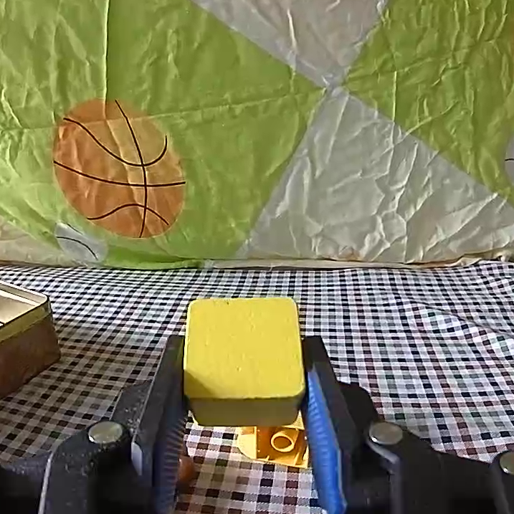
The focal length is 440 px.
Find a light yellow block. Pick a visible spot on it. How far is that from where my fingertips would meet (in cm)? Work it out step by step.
Where the fingertips would meet: pixel (244, 356), depth ≈ 12.9 cm
Light yellow block: pixel (241, 351), depth ≈ 10.6 cm
Forward = object depth - fingertip depth = 10.6 - 12.9 = -2.3 cm
Right of the fingertips ≈ -0.1 cm
Down from the fingertips ≈ -0.8 cm
Total distance = sqrt(forward^2 + right^2 + down^2) = sqrt((-2.3)^2 + (-0.1)^2 + (-0.8)^2) = 2.4 cm
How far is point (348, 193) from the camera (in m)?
0.473
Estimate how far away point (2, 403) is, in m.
0.266
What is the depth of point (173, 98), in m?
0.449
